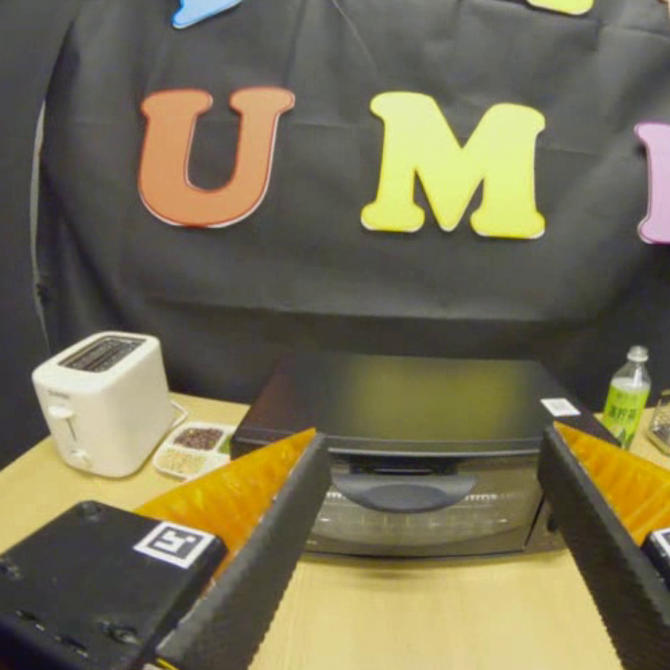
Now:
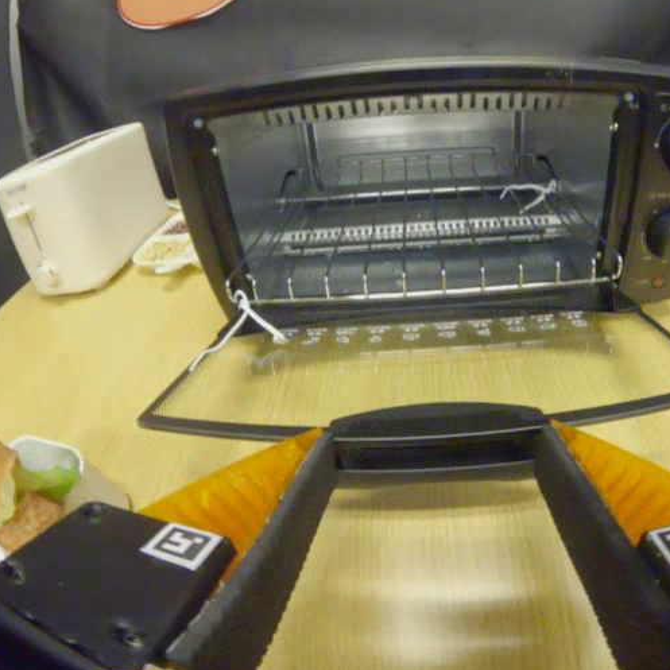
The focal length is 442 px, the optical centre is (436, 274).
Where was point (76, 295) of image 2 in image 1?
[103, 477]
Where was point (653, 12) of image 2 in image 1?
[613, 265]
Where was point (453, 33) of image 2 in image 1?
[432, 290]
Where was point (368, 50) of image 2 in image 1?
[359, 296]
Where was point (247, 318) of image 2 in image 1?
hidden
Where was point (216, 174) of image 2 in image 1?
hidden
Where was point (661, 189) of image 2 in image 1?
hidden
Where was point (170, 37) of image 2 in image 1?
[184, 236]
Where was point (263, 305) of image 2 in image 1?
hidden
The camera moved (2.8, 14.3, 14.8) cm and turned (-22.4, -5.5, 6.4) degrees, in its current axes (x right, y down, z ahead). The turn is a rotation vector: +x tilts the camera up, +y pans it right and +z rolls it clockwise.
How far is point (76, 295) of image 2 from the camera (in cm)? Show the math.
Same point in image 1: (103, 477)
Lens distortion: too large to triangulate
Depth by eye: about 37.0 cm
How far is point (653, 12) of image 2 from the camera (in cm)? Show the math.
Same point in image 1: (613, 265)
Lens distortion: too large to triangulate
Depth by eye: about 55.6 cm
